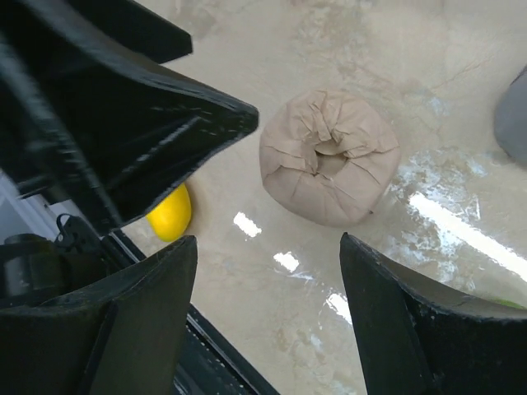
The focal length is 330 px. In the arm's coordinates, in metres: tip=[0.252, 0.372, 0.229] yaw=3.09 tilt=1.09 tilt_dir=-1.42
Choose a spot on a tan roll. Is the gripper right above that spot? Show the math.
Tan roll: at (329, 156)
Spot straight below the gripper: (341, 251)
Offset right in the image ≈ 0.012 m (as if seen from straight overhead; perspective puts the point's pixel left of the landing spot)
Offset up in the image ≈ 0.069 m
Image right, in the arm's axes = (cos(yaw), sin(yaw)) = (cos(3.09), sin(3.09)) = (-0.999, 0.052)
Image up, in the arm's axes = (-sin(yaw), cos(yaw)) = (-0.052, -0.999)
Move = offset right × image right + offset up × image up = 0.012 × (-0.999, 0.052) + 0.069 × (-0.052, -0.999) = (-0.016, -0.068) m
Goal = tip + move = (0.252, 0.372) + (-0.016, -0.068) = (0.236, 0.304) m
Length of the move = √((-0.016)² + (-0.068)²) = 0.070 m
Lined up (within 0.02 m)? 0.070 ≥ 0.02, so no
